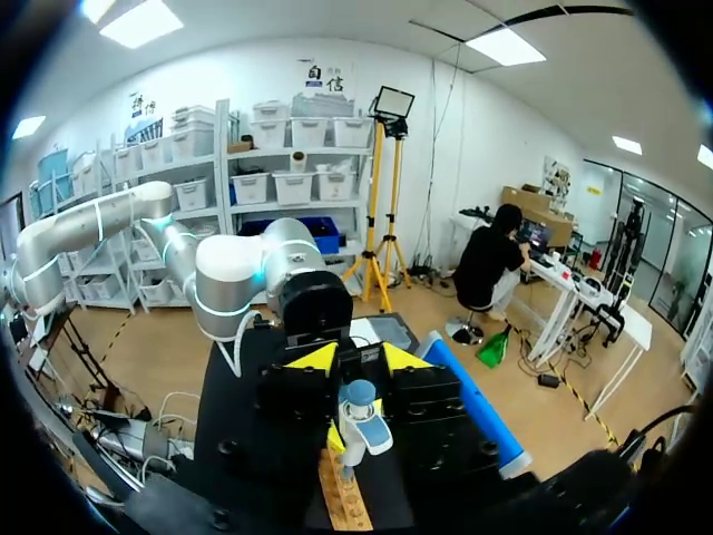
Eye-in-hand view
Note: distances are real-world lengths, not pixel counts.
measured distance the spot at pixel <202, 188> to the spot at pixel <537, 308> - 3.557 metres
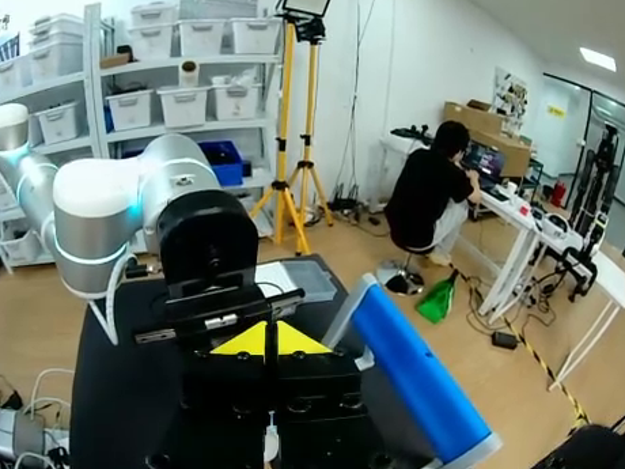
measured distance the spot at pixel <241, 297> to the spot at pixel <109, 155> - 1.777 metres
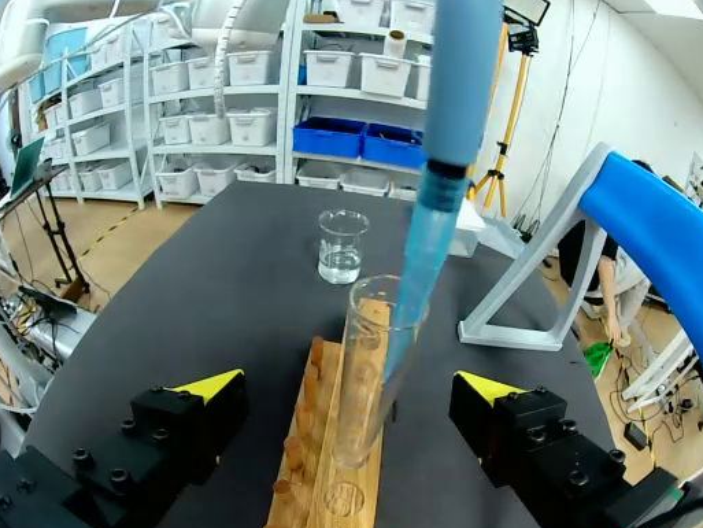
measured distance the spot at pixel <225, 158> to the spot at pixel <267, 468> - 2.368 metres
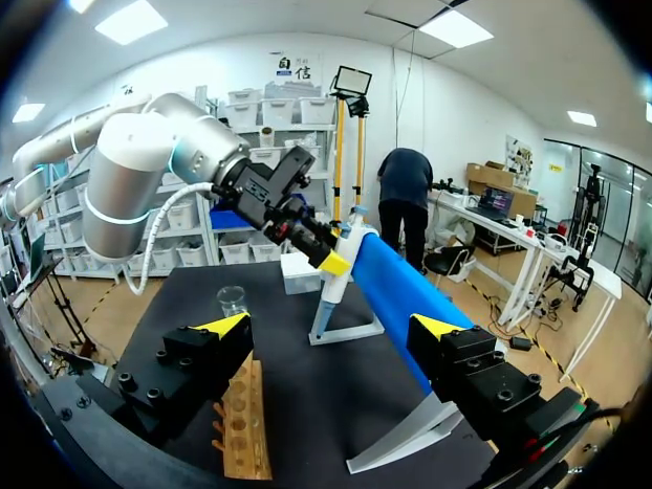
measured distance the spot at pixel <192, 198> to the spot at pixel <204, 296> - 1.707 metres
